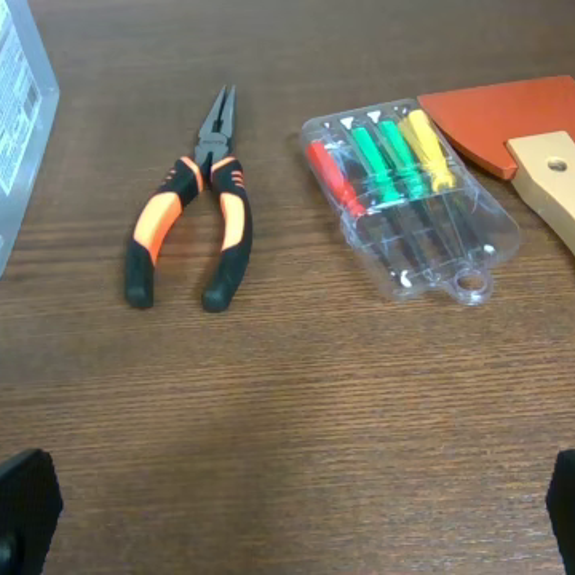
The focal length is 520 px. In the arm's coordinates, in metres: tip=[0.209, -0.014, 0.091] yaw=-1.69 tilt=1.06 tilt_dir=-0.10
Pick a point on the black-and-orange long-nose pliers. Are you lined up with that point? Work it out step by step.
Black-and-orange long-nose pliers: at (214, 168)
Going straight down, the gripper lands at: (305, 563)
Offset right in the picture ≈ -0.050 m
Offset up in the picture ≈ 0.186 m
Picture right, in the arm's axes = (cos(yaw), sin(yaw)) = (cos(-1.69), sin(-1.69)) = (-0.119, -0.993)
Picture up, in the arm's axes = (-sin(yaw), cos(yaw)) = (0.993, -0.119)
Move = offset right * picture right + offset up * picture up = -0.050 * (-0.119, -0.993) + 0.186 * (0.993, -0.119) = (0.191, 0.028) m
Goal = tip + move = (0.209, -0.014) + (0.191, 0.028) = (0.400, 0.014) m
Distance to move = sqrt(0.191^2 + 0.028^2) = 0.193 m
Lined up (within 0.02 m)? 0.193 >= 0.02, so no
